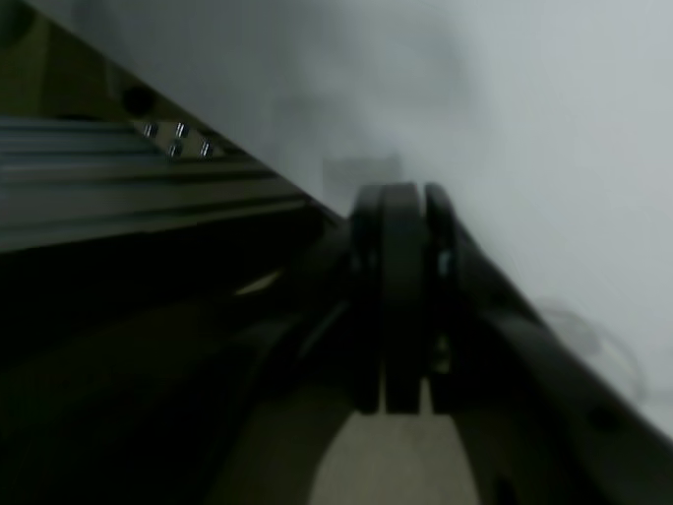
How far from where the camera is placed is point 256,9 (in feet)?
1.00

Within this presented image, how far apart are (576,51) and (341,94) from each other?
0.12 metres

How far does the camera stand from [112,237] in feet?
1.20

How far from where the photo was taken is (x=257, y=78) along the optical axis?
0.31 m

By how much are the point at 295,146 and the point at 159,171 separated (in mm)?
111

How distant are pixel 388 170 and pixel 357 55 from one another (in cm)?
6.1

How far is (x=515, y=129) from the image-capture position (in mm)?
224

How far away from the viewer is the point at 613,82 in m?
0.20

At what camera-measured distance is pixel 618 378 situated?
21.1 cm

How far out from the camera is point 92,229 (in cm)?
34.8

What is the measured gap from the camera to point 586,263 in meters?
0.21

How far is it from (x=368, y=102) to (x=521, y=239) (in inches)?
4.11

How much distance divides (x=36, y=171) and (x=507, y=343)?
312mm

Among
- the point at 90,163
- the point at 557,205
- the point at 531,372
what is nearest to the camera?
the point at 531,372

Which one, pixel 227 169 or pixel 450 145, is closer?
pixel 450 145

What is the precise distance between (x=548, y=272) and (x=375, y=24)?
0.15m

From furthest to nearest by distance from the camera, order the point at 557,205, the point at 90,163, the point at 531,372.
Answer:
the point at 90,163 → the point at 557,205 → the point at 531,372

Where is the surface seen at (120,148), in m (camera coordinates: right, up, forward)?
(-0.140, 0.069, 0.365)

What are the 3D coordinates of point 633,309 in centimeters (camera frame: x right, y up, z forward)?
(11.9, -2.3, 20.4)

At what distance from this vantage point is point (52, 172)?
0.32 meters

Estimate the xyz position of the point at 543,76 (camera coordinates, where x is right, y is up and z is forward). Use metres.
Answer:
(0.087, 0.074, 0.214)

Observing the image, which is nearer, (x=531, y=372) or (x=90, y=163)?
(x=531, y=372)

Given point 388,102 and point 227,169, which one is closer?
point 388,102
